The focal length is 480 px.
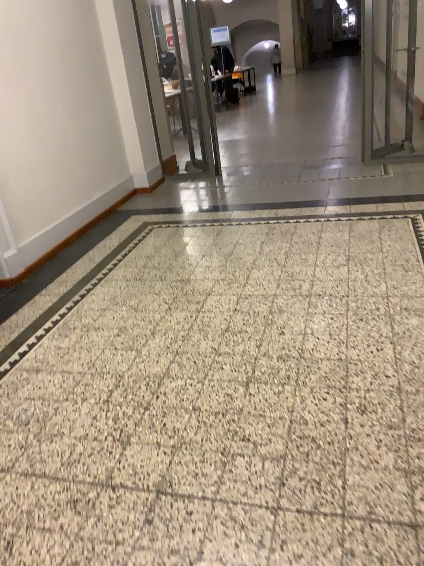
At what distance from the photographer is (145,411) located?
6.59ft

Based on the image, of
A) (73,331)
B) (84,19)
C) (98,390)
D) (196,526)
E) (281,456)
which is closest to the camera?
(196,526)

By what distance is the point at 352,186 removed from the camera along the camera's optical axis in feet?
14.5

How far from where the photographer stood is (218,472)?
1.67 meters

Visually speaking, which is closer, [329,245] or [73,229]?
[329,245]

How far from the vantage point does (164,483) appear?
1.66 m

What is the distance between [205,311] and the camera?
107 inches

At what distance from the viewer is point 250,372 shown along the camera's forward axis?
2.16 m

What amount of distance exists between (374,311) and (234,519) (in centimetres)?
138

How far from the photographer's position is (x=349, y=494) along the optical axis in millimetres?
1523

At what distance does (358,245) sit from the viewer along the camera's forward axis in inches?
129

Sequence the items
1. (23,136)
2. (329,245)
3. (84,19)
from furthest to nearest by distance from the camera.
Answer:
(84,19), (23,136), (329,245)

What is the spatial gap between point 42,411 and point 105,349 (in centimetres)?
48

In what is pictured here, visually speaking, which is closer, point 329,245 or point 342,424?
point 342,424

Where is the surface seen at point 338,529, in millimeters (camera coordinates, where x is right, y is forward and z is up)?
(370, 1421, -719)

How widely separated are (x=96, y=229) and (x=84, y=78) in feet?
4.70

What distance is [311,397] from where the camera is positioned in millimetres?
1951

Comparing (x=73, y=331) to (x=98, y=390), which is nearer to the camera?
(x=98, y=390)

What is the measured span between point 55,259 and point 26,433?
2.02m

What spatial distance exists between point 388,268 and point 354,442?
147cm

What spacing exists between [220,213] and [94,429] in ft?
8.82

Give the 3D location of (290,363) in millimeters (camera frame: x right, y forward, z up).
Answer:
(356, 2179, -363)

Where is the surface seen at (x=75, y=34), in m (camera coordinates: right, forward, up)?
(-1.23, 4.30, 2.23)
